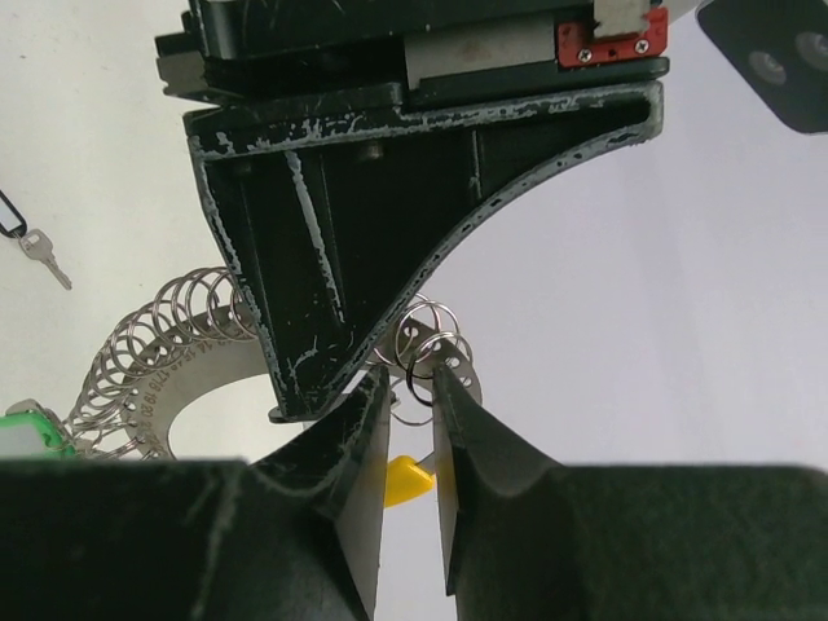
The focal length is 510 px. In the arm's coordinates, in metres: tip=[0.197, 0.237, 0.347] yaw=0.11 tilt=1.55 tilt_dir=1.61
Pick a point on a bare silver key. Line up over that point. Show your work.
Bare silver key: pixel (35, 242)
Spot straight below the gripper: (168, 411)
Offset right in the picture ≈ 0.055 m, after correcting for the viewing angle (in raw pixels, the point is left of the landing spot)
Offset up in the picture ≈ 0.202 m
Picture right, in the arm's axes = (cos(yaw), sin(yaw)) = (cos(0.11), sin(0.11)) = (0.994, 0.110)
Picture up, in the arm's axes = (-sin(yaw), cos(yaw)) = (-0.110, 0.994)
Move = offset right × picture right + offset up × picture up = 0.055 × (0.994, 0.110) + 0.202 × (-0.110, 0.994) = (0.032, 0.207) m
Goal = tip + move = (0.197, 0.237) + (0.032, 0.207) = (0.229, 0.444) m
Distance to move = √(0.032² + 0.207²) = 0.209 m
Lined up to begin with (within 0.02 m)? 0.209 ≥ 0.02, so no
